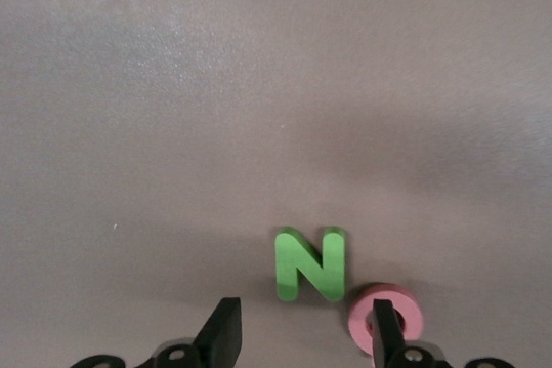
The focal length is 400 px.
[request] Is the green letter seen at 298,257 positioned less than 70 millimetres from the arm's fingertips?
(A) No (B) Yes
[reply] B
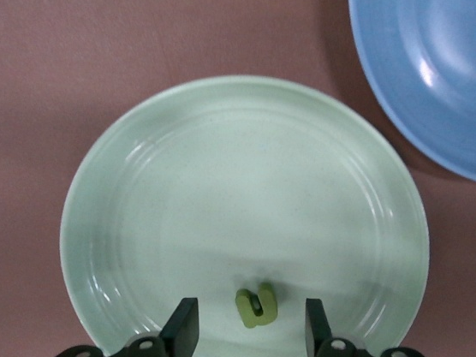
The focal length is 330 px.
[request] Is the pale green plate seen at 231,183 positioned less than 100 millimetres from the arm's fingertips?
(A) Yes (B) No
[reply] A
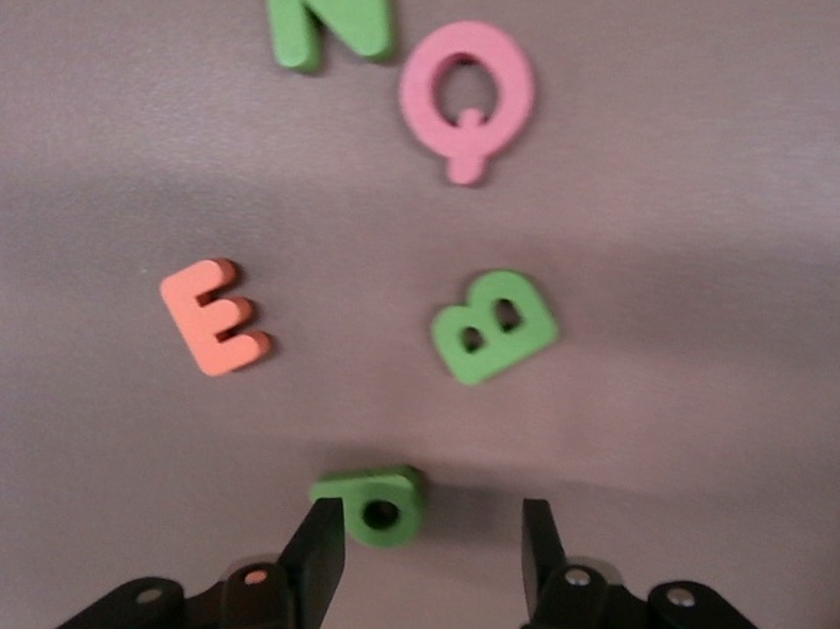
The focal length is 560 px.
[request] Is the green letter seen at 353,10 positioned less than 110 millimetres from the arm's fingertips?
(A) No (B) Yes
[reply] A
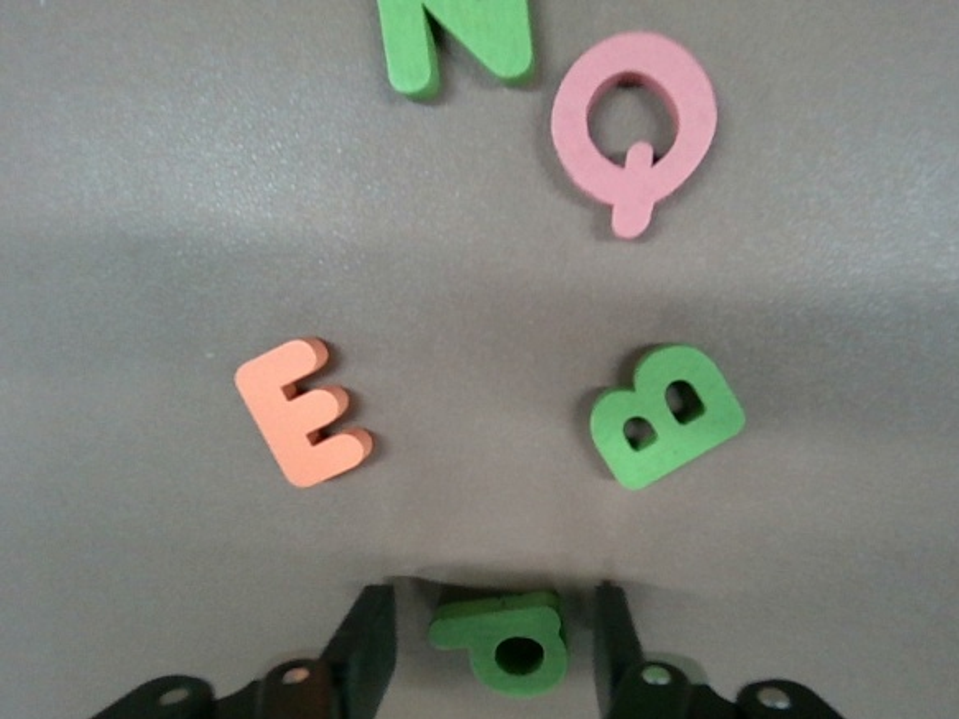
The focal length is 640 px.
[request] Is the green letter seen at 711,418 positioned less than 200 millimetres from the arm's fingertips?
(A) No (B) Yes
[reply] B
